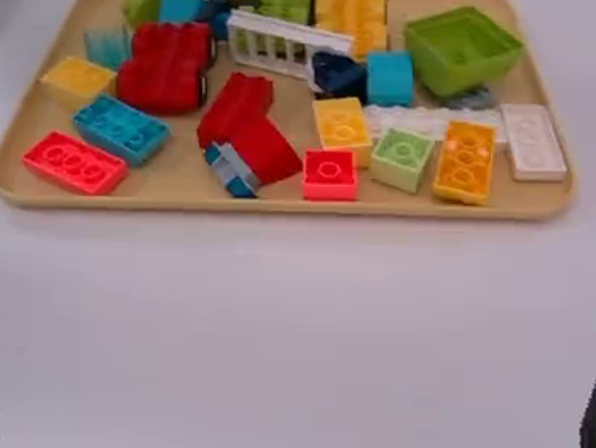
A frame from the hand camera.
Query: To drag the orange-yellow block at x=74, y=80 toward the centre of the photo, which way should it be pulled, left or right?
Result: right
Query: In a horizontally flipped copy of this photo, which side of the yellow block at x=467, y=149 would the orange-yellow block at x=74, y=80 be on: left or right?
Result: right
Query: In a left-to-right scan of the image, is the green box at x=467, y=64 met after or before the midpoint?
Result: after
